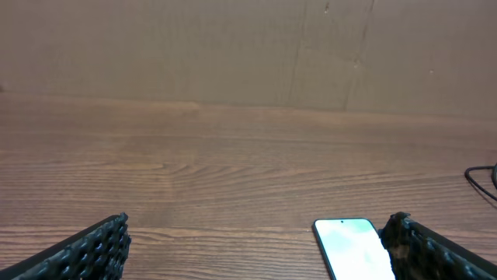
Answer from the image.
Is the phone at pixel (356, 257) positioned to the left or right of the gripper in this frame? Right.
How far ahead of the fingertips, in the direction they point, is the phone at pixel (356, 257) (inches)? I'd say 4.6 inches.
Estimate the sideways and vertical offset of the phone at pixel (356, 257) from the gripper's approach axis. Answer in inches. Move 4.6 inches right and 6.3 inches down.
